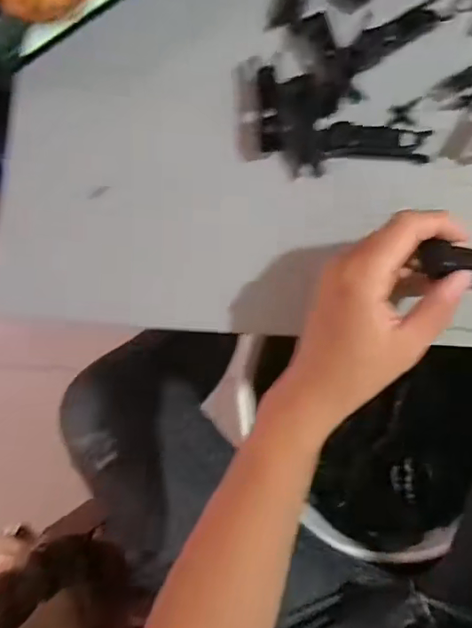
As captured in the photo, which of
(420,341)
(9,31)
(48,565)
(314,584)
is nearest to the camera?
(420,341)

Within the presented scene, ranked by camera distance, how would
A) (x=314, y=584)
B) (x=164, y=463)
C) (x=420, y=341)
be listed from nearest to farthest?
(x=420, y=341), (x=314, y=584), (x=164, y=463)

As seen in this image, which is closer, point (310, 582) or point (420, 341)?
point (420, 341)

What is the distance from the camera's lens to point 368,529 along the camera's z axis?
521 millimetres

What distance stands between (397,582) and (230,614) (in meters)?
0.220

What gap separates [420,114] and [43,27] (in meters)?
0.267

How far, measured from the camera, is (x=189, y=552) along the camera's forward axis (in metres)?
0.326

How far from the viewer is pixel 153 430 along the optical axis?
1.732 ft

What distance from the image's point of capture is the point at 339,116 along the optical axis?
1.086 feet

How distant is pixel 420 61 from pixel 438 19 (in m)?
0.028

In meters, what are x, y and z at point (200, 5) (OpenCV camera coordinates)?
(-0.025, -0.229, 0.390)

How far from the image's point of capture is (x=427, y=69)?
1.059 feet

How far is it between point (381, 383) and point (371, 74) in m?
0.197

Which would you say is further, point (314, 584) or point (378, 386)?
point (314, 584)

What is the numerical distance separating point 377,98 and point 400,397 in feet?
0.991

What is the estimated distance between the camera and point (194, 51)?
40.0 centimetres

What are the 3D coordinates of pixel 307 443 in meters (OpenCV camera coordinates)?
(0.041, 0.072, 0.302)

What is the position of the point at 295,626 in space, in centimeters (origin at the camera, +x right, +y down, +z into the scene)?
(5.0, 24.5, 43.7)

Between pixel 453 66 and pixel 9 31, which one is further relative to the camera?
pixel 9 31

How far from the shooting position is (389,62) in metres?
0.327

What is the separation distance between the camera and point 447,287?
0.913 feet

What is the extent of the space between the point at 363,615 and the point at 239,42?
46.0 cm

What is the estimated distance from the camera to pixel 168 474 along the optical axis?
20.59 inches
